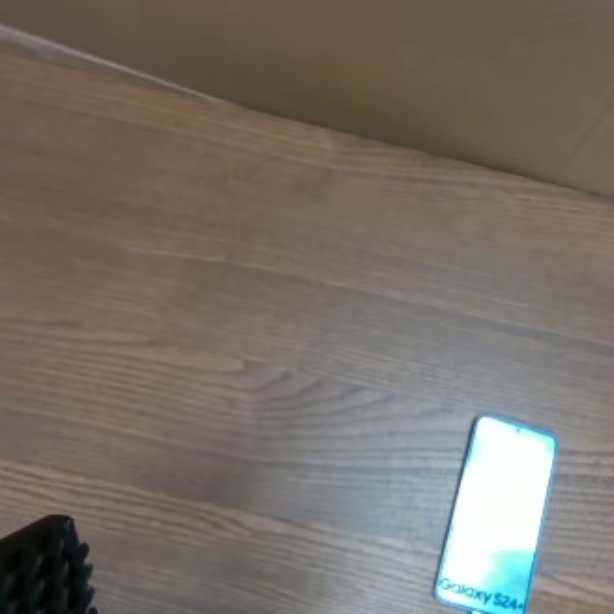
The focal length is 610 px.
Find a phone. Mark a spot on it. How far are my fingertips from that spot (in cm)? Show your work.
Where the fingertips would meet: pixel (375, 553), depth ~ 9.5 cm
Phone: pixel (489, 549), depth ~ 50.0 cm
Forward = object depth - fingertip depth = 50.0 - 9.5 = 40.5 cm
Right of the fingertips ~ 8.9 cm
Down from the fingertips ~ 14.0 cm
Total distance = sqrt(forward**2 + right**2 + down**2) = sqrt(40.5**2 + 8.9**2 + 14.0**2) = 43.8 cm
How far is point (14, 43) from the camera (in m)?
0.631
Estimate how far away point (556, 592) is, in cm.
50.3
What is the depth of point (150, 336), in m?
0.526
